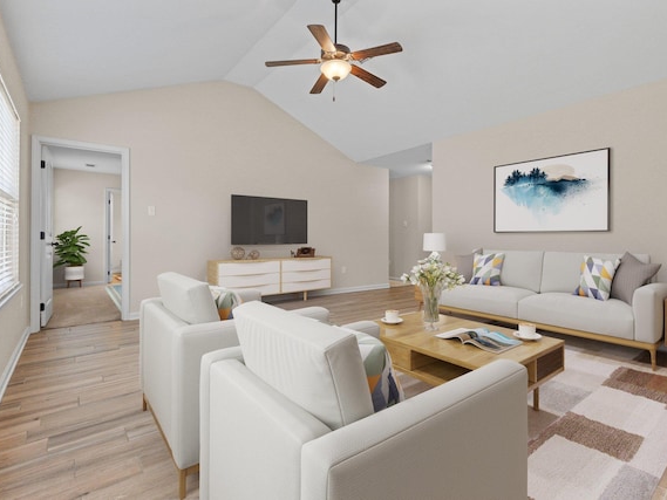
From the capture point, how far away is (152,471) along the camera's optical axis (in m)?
1.62

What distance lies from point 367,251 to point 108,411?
519cm

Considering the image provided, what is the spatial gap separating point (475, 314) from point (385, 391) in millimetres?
3322

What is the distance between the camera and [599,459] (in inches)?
64.5

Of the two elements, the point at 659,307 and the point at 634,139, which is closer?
the point at 659,307

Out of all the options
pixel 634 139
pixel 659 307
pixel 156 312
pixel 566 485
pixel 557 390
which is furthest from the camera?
pixel 634 139

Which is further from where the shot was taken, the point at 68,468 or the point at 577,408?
the point at 577,408

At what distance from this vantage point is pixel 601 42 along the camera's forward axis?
124 inches

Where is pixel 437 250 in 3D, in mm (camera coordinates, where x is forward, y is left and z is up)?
(4939, -1434, 1)

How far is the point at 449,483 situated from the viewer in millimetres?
863

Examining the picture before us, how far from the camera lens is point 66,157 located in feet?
20.7

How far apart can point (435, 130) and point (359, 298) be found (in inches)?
111

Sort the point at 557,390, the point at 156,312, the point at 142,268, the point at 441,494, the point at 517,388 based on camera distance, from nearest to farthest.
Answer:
the point at 441,494, the point at 517,388, the point at 156,312, the point at 557,390, the point at 142,268

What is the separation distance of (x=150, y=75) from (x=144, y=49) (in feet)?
2.53

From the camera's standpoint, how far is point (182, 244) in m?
4.90

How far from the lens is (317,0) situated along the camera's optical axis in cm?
341

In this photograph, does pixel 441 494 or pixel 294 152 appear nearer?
pixel 441 494

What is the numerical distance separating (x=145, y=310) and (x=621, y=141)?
448 centimetres

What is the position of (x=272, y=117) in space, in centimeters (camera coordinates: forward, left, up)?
(570, 95, 208)

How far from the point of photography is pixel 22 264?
354 cm

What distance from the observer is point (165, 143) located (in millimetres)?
4732

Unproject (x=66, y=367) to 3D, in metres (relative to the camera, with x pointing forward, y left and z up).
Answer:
(2.89, 2.11, -0.93)

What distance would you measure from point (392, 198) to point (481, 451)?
7919mm
